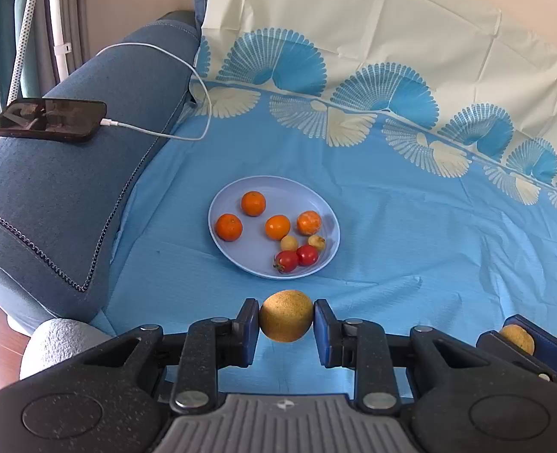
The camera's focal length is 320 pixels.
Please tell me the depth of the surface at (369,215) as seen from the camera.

21.3 inches

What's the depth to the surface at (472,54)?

24.1 inches

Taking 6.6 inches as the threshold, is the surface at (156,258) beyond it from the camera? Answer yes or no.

yes

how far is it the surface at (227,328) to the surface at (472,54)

33.9 inches

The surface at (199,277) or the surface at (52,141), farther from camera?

the surface at (199,277)

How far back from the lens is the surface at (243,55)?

25.8 inches

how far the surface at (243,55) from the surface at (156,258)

19.9 inches

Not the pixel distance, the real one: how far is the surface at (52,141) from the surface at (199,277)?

10.1 inches

